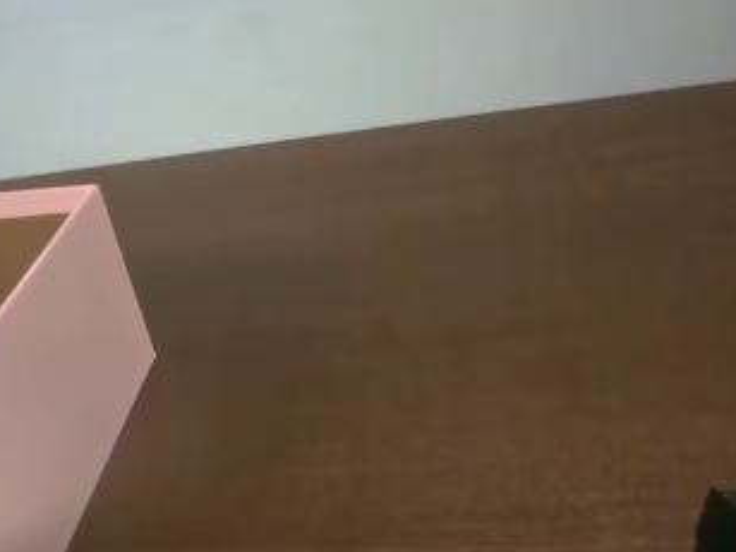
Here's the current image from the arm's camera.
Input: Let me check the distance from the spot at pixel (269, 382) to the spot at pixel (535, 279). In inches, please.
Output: 6
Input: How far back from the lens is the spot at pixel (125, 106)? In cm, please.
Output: 62
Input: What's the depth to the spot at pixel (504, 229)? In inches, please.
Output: 19
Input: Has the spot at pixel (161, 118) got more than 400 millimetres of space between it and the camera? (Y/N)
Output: Y.
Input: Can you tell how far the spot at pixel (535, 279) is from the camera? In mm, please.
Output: 428
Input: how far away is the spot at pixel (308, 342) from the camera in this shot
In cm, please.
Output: 40
